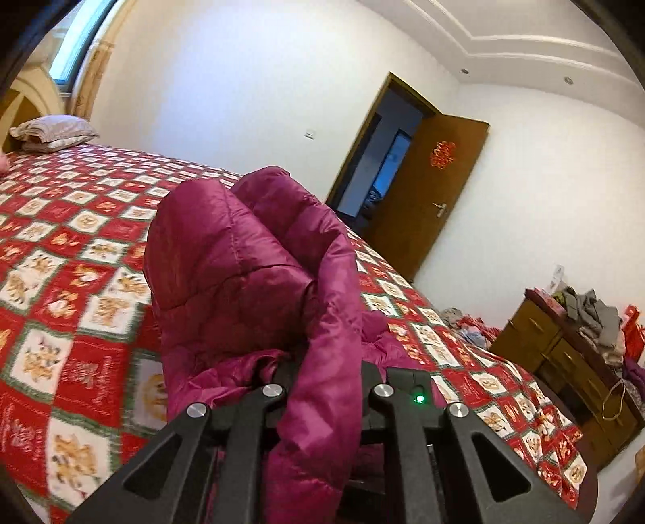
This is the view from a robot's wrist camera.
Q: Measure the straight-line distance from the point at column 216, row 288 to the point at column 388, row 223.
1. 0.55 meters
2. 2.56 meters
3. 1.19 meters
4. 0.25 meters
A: 2
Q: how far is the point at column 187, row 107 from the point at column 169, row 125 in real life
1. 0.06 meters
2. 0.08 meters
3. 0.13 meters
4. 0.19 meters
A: 4
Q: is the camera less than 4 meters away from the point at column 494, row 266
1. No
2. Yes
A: 2
